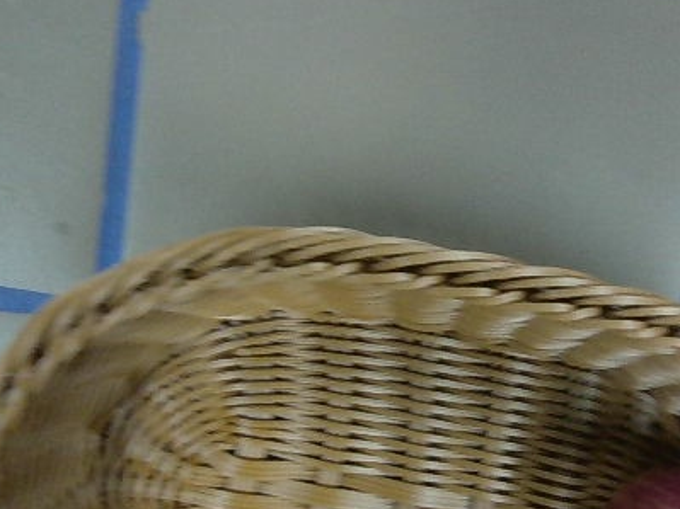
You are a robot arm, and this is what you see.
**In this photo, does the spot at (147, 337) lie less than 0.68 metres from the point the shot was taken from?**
yes

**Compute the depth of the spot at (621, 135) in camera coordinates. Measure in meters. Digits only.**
0.315

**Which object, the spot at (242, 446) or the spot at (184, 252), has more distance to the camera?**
spot at (242, 446)

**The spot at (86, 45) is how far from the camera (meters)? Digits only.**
0.309

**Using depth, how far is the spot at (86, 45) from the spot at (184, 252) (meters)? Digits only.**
0.112

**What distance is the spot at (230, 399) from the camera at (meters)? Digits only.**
0.308

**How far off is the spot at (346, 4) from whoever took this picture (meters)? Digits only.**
0.309

